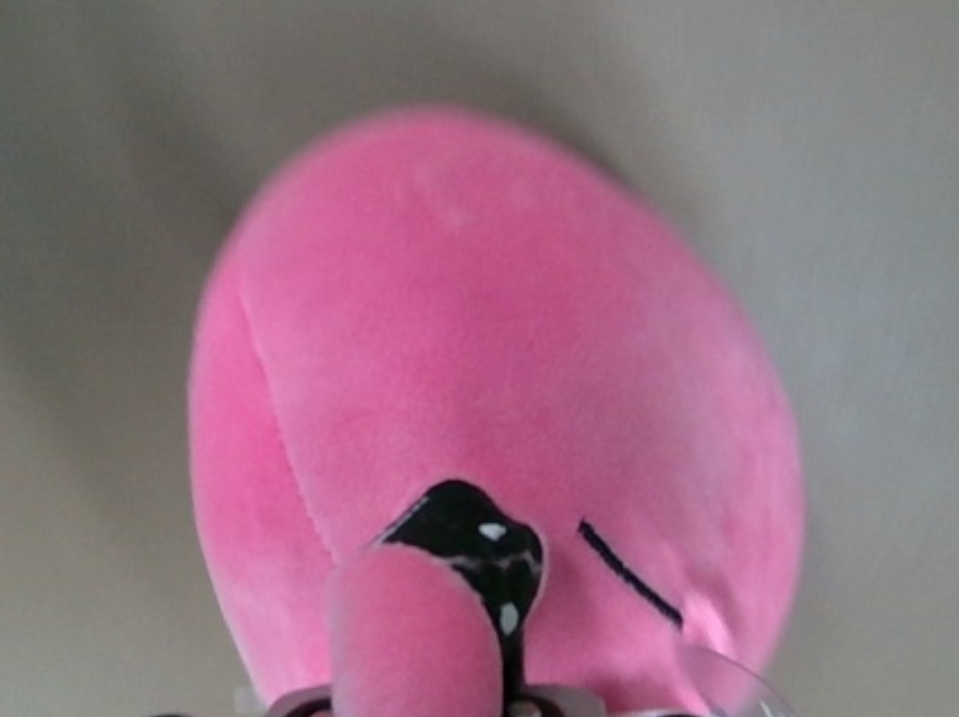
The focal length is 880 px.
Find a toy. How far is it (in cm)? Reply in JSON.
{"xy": [454, 328], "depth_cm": 26.8}
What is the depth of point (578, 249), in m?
0.28
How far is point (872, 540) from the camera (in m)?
0.31
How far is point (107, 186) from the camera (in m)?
0.33
